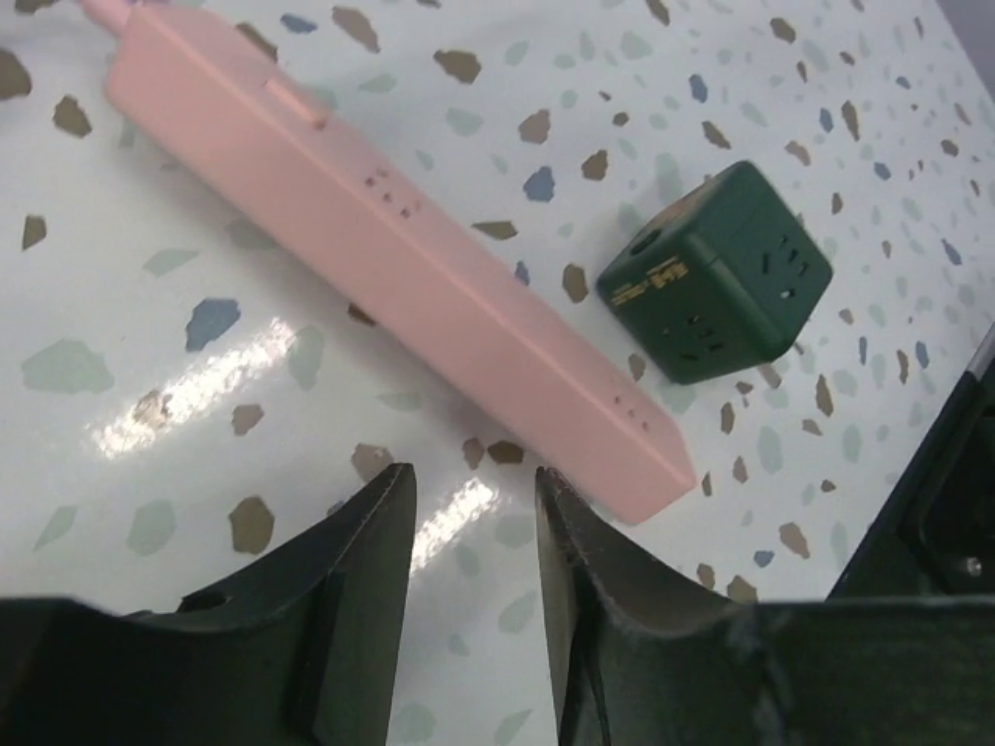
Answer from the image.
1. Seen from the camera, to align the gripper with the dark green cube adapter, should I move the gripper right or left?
right
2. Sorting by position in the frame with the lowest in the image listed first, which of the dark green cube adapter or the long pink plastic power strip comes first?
the dark green cube adapter
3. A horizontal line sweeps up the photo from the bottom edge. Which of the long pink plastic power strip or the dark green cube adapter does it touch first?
the dark green cube adapter
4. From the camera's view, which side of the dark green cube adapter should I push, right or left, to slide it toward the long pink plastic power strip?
right
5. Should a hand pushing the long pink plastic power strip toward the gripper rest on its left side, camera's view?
yes
